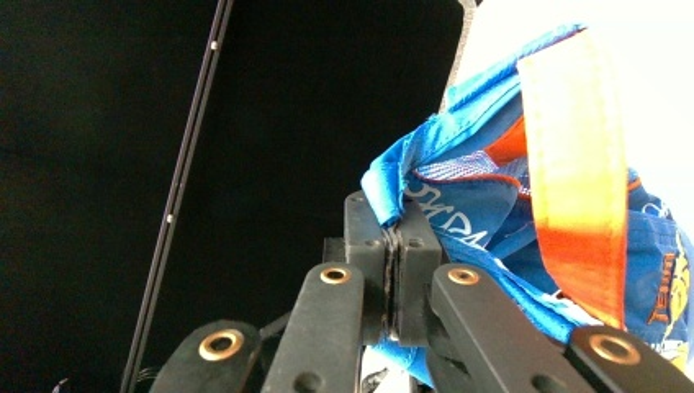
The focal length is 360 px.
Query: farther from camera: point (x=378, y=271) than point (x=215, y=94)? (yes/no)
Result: no
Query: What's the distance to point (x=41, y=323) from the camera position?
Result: 1.095 m
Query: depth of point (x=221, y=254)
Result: 1.201 m
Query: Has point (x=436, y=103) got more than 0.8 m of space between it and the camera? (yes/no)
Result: yes
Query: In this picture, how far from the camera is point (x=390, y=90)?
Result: 1.192 m
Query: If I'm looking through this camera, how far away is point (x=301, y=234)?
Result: 1.260 m
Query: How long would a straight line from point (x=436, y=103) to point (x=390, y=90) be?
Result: 0.177 m
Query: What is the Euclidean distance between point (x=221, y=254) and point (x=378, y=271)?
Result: 1.212 m
